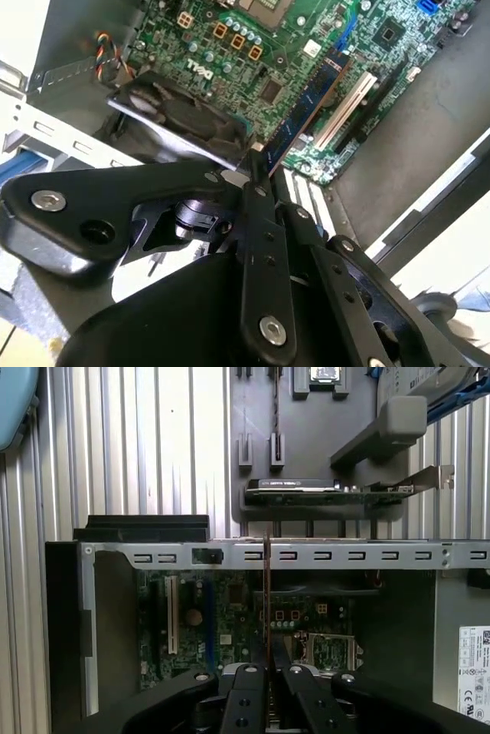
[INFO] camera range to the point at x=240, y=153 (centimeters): 22.7
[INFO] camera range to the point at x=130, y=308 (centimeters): 6.2
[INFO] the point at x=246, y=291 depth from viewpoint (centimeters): 6.9
